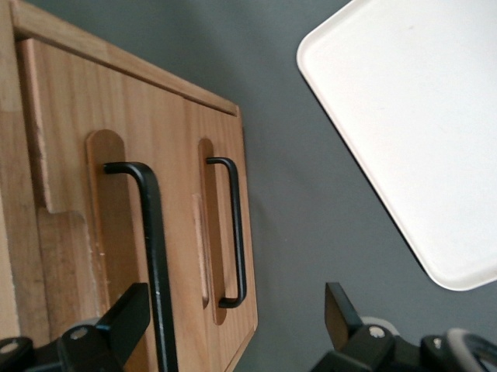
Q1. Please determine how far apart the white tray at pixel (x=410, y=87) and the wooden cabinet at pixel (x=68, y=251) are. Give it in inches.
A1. 15.8

